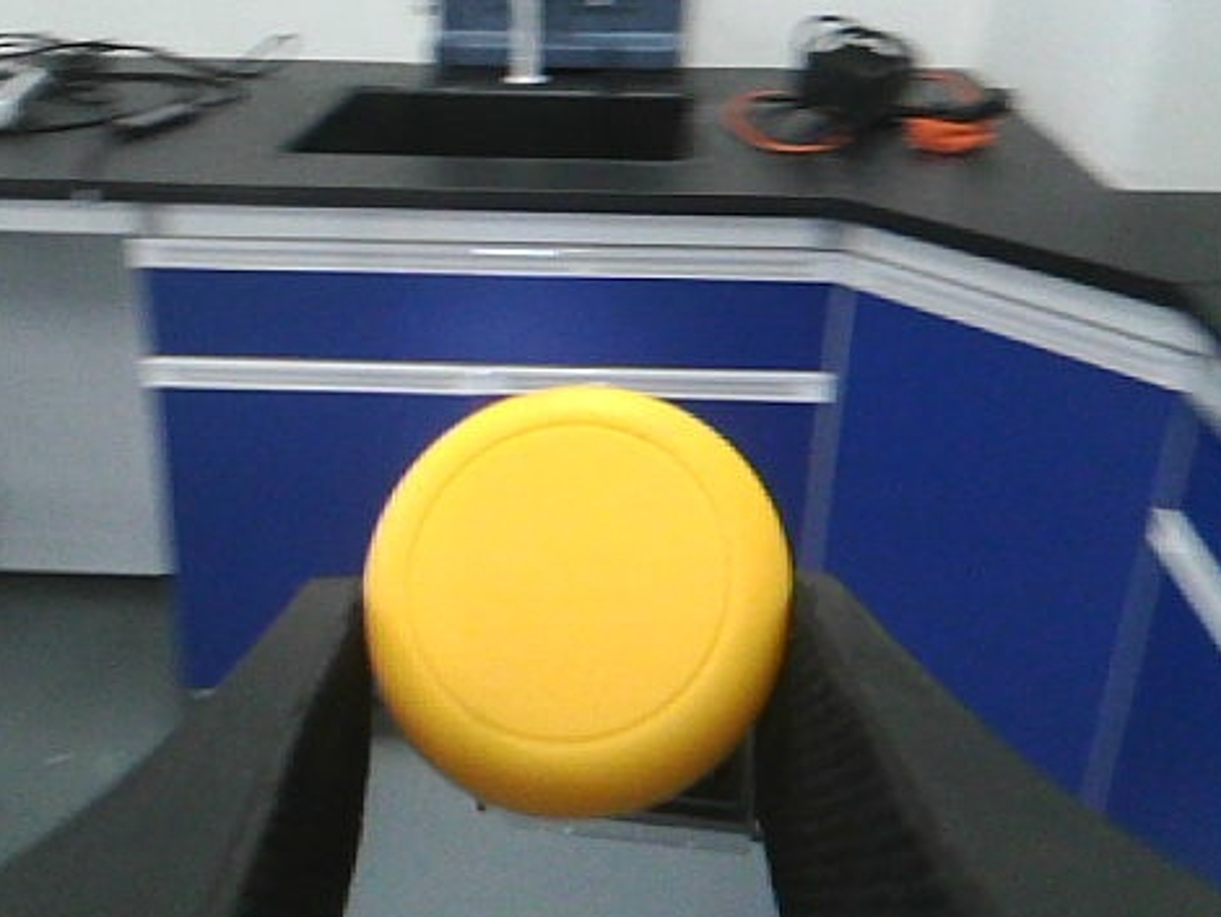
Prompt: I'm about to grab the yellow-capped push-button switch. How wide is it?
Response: 36mm.

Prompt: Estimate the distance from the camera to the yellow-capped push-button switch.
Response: 111mm.

